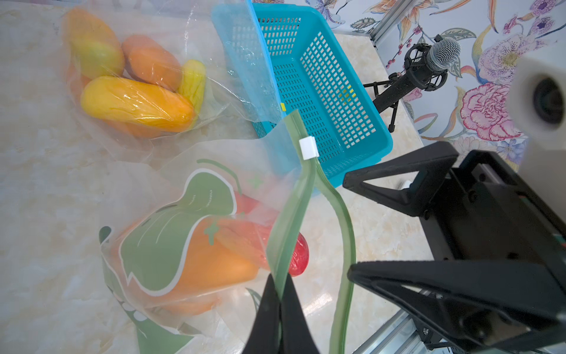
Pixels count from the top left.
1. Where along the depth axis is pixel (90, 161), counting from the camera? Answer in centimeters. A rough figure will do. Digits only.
29
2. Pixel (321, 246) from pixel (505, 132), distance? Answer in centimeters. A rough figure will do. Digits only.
59
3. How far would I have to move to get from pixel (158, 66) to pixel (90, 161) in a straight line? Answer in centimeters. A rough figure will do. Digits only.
18
